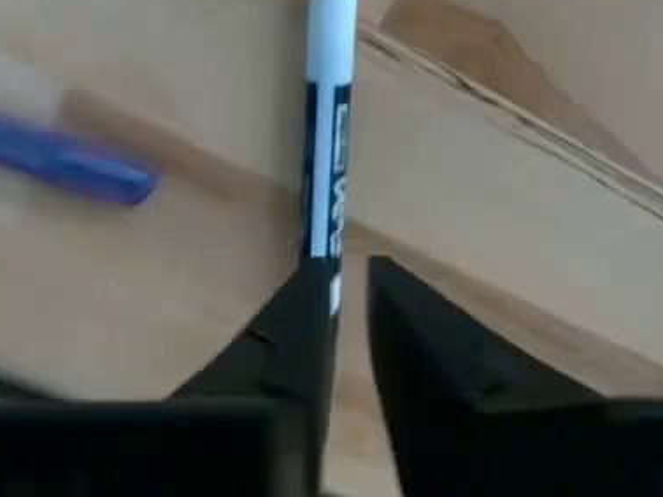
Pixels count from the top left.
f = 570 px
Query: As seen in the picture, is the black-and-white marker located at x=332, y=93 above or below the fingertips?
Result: above
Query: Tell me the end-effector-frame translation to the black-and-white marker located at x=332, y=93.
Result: 0.3 cm left, 3.0 cm up, 2.5 cm forward
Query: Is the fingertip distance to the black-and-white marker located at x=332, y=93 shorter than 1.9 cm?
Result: no
